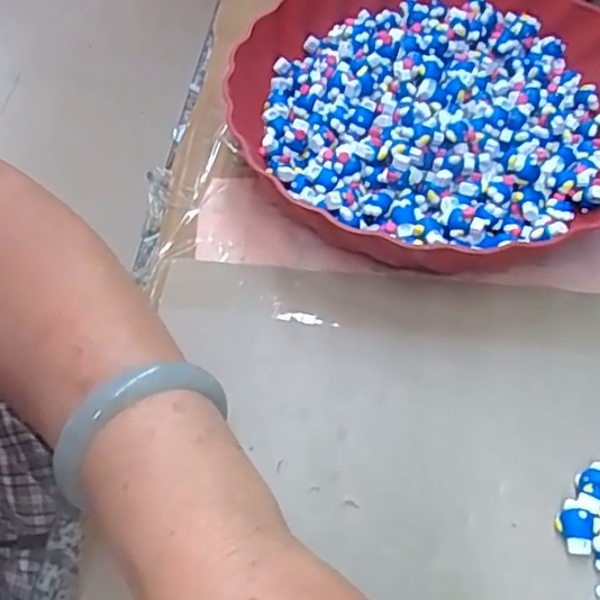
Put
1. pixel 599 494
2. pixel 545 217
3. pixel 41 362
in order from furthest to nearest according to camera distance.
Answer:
pixel 545 217 → pixel 599 494 → pixel 41 362

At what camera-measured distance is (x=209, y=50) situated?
1.641 ft

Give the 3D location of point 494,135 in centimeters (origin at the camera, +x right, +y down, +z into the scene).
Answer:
(11.2, -9.4, 38.5)

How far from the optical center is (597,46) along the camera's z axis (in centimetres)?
42.9

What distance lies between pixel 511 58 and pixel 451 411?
0.812 ft

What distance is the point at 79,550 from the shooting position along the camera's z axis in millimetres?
281

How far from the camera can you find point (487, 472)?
29.5 centimetres

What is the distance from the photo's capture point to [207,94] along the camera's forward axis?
459 millimetres

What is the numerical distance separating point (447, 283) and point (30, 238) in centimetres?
21.0

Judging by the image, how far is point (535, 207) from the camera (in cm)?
36.6

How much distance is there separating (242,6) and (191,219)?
0.234 metres

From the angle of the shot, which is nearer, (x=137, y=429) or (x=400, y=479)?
(x=137, y=429)

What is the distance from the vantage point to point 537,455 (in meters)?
0.297

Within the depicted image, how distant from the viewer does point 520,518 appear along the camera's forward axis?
280mm

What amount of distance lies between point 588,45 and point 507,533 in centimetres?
32.2

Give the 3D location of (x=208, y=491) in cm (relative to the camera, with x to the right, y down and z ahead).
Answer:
(-2.7, 5.7, 19.3)

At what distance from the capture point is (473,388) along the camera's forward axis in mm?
322

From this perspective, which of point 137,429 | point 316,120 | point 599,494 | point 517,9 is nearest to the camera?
point 137,429

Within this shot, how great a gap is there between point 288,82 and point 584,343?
23.7 centimetres

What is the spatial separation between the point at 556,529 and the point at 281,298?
17.4 centimetres

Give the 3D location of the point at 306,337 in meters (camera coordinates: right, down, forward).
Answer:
(0.003, 0.020, 0.341)

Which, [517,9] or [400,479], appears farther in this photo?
[517,9]

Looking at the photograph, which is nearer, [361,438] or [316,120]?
[361,438]
